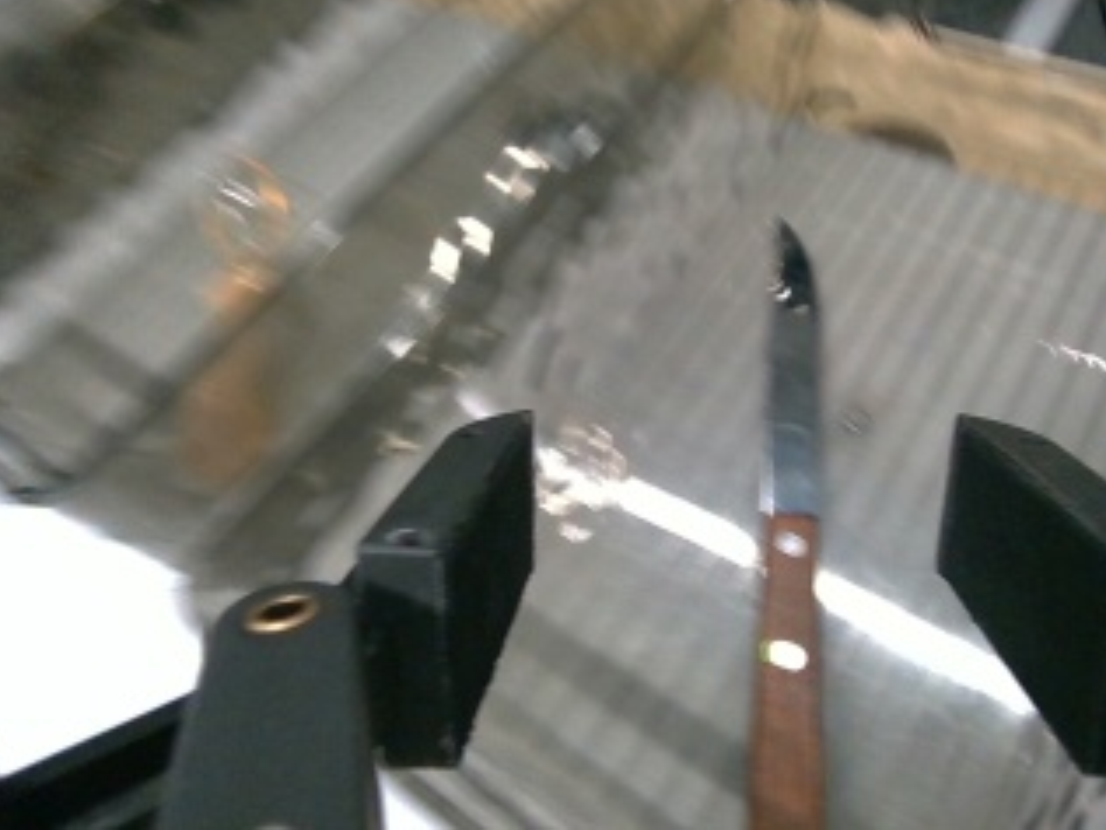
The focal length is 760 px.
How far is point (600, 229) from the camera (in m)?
0.264
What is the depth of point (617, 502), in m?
0.213
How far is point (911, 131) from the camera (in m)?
0.272
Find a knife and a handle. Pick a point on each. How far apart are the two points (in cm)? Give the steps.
Knife: pixel (785, 775), depth ≈ 17.1 cm
Handle: pixel (785, 688), depth ≈ 18.0 cm
Offset in the image plane ≈ 1.6 cm
Depth offset = 18.0 − 17.1 = 0.9 cm
Straight-line distance = √(offset in the image plane² + depth offset²) = √(1.6² + 0.9²) = 1.8 cm
